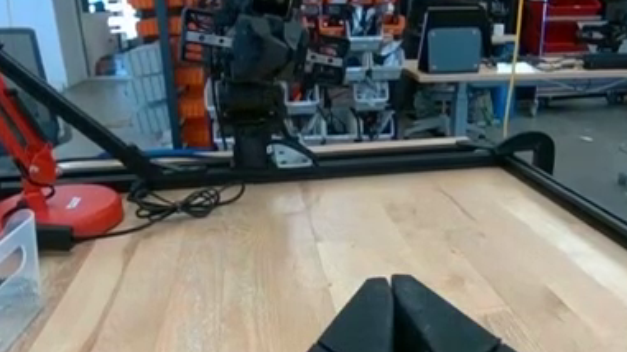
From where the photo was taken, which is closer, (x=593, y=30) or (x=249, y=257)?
(x=249, y=257)

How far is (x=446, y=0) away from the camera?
234.5 centimetres

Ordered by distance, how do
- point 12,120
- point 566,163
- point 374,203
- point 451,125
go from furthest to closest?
point 566,163
point 451,125
point 374,203
point 12,120

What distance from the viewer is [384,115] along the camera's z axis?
242.7cm

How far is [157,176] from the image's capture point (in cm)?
73.3

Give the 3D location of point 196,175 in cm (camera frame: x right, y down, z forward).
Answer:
(-16.0, 0.0, 73.8)

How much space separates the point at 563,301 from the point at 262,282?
26.1 centimetres

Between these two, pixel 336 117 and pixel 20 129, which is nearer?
pixel 20 129

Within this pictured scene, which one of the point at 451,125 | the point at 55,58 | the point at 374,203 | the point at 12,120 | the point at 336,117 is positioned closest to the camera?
the point at 12,120

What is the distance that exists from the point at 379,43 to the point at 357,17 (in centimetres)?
14.2

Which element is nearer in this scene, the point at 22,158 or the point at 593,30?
the point at 22,158

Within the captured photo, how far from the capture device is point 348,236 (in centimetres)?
57.3

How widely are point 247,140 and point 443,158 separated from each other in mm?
288

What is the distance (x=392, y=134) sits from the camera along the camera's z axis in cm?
245.2

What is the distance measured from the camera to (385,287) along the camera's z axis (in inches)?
3.82

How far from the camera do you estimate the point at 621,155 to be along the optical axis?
3688mm

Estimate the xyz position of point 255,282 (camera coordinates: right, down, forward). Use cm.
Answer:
(-5.2, 9.7, 48.1)

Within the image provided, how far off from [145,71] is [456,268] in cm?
264.9

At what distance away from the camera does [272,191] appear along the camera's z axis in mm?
717

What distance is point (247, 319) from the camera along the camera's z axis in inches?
16.63

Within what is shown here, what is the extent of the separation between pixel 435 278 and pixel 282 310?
0.143 m

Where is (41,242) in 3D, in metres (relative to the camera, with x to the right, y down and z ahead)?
(-0.278, 0.069, 0.549)

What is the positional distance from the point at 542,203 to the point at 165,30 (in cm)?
235.5
